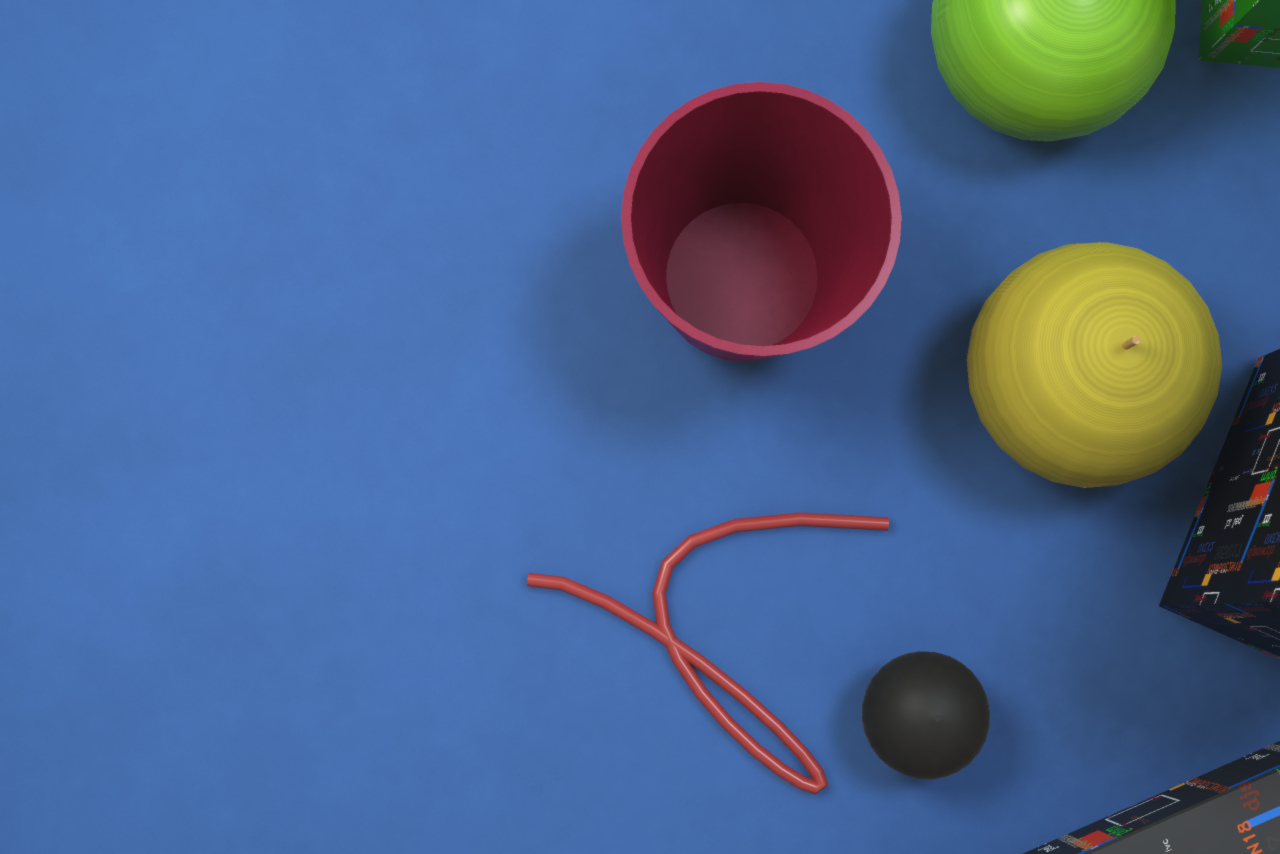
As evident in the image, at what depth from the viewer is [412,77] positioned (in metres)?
0.597

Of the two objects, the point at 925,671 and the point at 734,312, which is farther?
the point at 734,312

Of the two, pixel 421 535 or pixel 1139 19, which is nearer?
pixel 1139 19

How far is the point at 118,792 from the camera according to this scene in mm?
565

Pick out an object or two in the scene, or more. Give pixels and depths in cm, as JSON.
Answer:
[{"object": "ball", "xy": [925, 715], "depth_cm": 52.8}]

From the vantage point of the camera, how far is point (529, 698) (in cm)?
57.0

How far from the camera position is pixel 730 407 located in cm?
58.3

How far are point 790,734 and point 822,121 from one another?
210 mm

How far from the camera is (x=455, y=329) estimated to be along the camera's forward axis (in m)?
0.586

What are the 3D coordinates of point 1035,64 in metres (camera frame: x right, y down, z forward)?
(0.130, -0.119, 0.531)

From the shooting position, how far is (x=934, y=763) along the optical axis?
0.532 metres

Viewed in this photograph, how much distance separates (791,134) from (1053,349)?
109 millimetres

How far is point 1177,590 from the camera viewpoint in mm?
562

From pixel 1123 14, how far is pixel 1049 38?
0.025 metres

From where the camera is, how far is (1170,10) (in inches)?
21.28

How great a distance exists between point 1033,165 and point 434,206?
0.721 feet

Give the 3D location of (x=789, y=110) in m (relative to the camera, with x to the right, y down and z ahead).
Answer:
(0.047, -0.100, 0.515)
